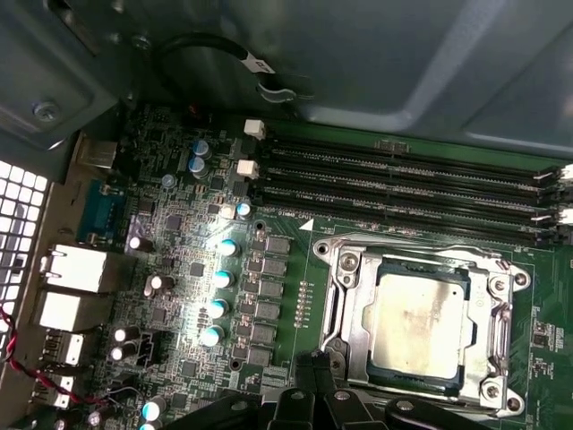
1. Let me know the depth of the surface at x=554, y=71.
118 mm.
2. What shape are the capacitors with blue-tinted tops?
round, like cylinders
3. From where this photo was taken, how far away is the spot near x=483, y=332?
157 mm.
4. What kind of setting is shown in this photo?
inside of a computer case
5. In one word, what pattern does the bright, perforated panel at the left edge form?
grid
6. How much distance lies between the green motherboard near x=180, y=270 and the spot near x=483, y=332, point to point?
143 mm.
